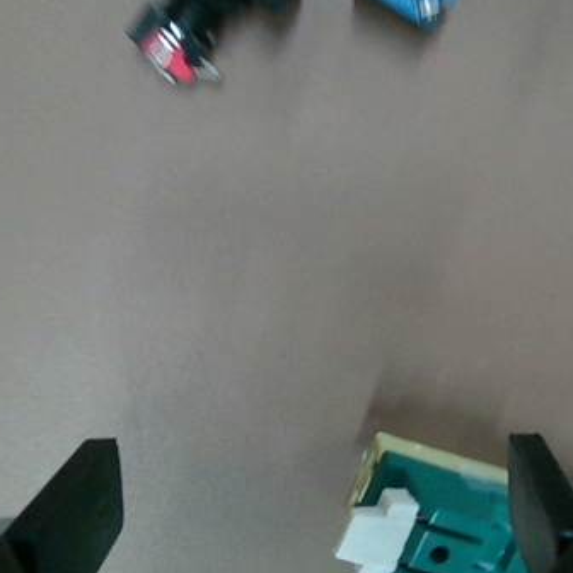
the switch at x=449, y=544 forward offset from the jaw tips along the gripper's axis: 9.9 cm
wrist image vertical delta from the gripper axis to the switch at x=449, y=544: down by 9.3 cm
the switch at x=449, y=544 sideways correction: right by 4.9 cm
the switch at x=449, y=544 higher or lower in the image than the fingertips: lower
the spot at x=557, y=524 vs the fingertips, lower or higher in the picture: lower
